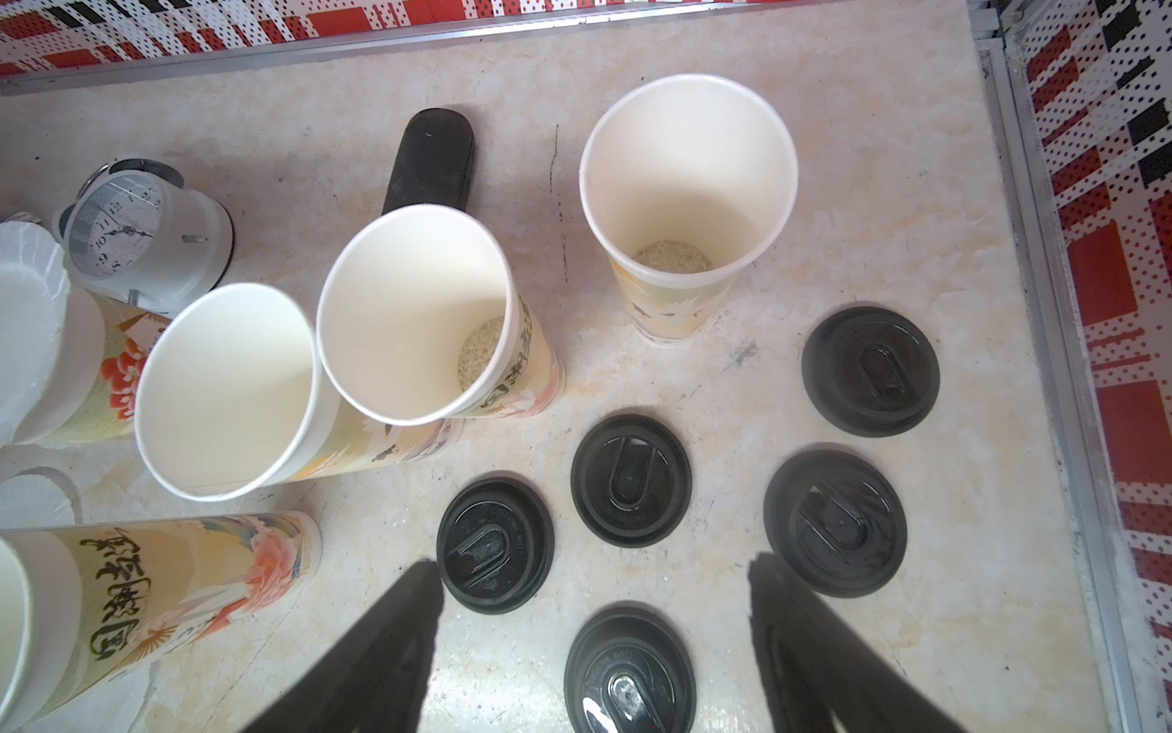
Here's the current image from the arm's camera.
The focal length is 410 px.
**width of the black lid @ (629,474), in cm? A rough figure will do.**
Maybe 9 centimeters.

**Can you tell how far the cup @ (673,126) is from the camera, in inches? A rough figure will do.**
It's about 8 inches away.

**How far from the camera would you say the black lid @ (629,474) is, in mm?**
Maybe 300 millimeters.

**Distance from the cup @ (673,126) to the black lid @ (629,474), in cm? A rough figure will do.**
~21 centimeters

